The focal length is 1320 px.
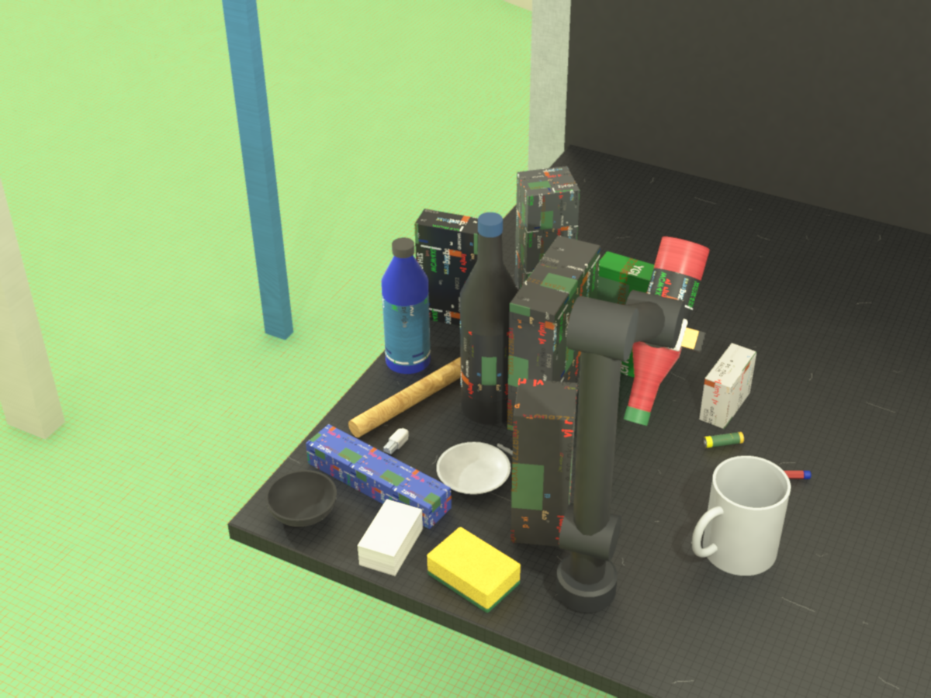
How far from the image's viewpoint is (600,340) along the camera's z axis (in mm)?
1253

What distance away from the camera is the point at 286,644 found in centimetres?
251.9

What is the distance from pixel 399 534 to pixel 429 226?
18.77 inches

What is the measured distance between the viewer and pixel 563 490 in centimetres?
152.8

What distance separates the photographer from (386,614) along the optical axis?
2575 millimetres

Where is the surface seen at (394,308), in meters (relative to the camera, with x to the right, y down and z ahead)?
(-0.095, -0.055, 1.775)

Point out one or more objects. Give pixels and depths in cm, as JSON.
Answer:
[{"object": "sponge", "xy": [473, 569], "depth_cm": 151.7}, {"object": "bottle", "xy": [486, 328], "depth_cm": 165.8}]

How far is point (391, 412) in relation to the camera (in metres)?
1.754

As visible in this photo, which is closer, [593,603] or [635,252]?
[593,603]

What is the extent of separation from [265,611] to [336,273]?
1134 millimetres

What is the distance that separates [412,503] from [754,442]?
46.4 centimetres

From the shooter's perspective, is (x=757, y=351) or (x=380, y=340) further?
(x=380, y=340)

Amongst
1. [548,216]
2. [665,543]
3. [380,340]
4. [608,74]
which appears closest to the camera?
[665,543]

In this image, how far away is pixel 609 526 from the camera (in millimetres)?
1444

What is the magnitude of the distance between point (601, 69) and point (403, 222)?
1.497 metres

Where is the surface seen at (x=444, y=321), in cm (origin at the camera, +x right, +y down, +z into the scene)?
(-3.0, -4.0, 193.0)

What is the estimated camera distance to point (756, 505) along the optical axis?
159.0cm

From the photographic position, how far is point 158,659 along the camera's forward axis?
249.4 cm
